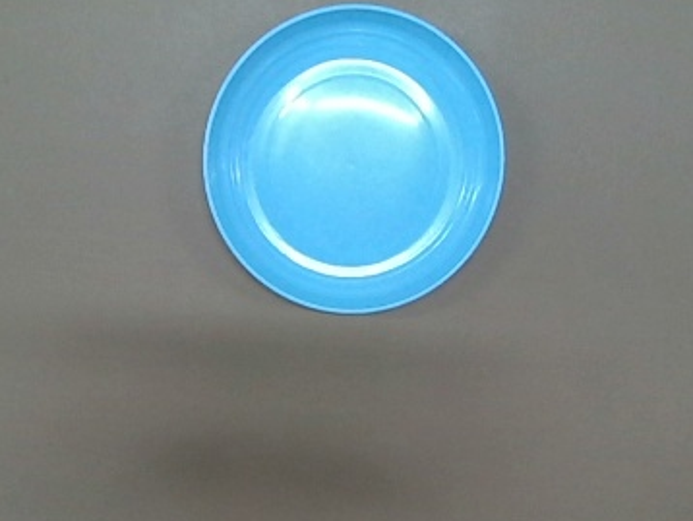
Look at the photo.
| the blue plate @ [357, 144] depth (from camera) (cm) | 51 |
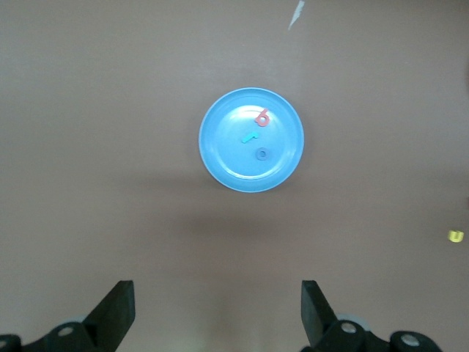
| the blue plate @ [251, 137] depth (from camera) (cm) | 55 |
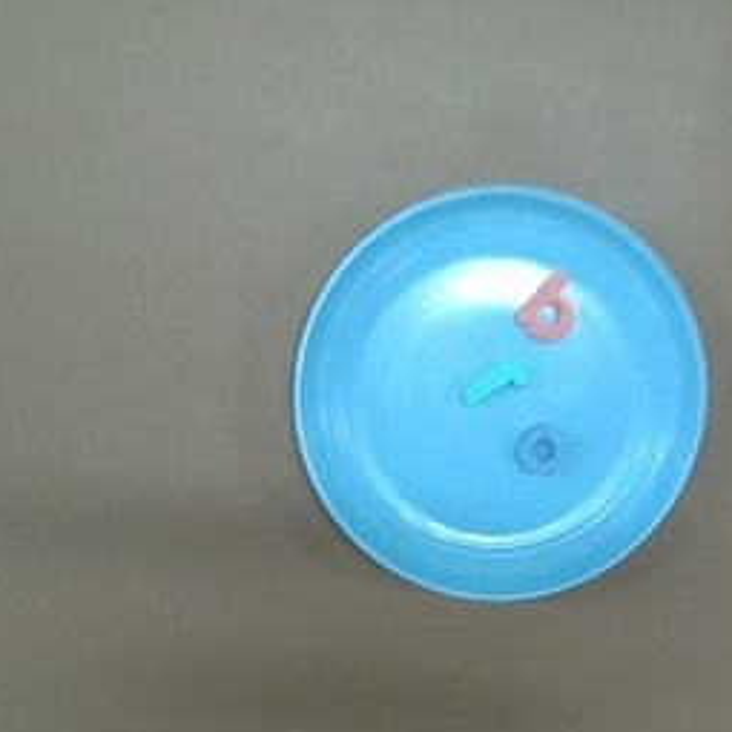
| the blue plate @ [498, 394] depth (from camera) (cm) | 55 |
